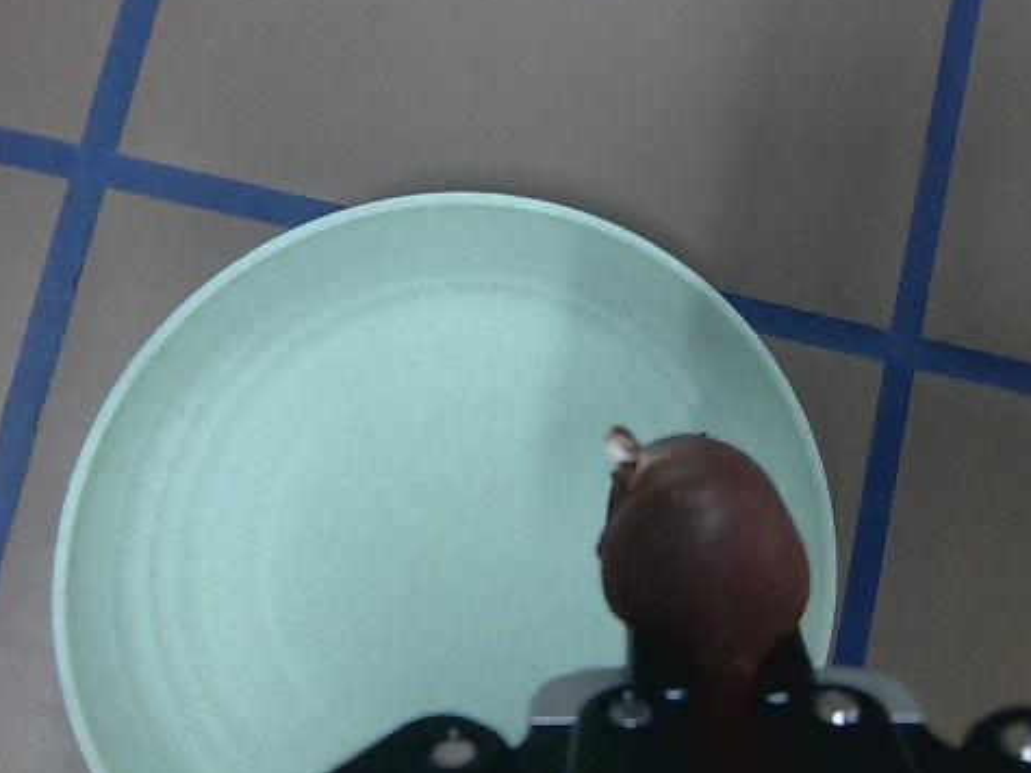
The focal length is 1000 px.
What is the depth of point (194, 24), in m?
0.286
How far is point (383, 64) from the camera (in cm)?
29.2
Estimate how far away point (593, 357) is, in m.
0.289
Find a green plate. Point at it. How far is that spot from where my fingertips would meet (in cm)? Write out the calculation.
Where the fingertips would meet: at (702, 629), depth ≈ 16.0 cm
Green plate: at (341, 483), depth ≈ 27.6 cm
Ahead = object depth - fingertip depth = 27.6 - 16.0 = 11.6 cm
Right of the fingertips ≈ -9.1 cm
Down from the fingertips ≈ 0.2 cm
Total distance = √(ahead² + right² + down²) = √(11.6² + (-9.1)² + 0.2²) = 14.7 cm
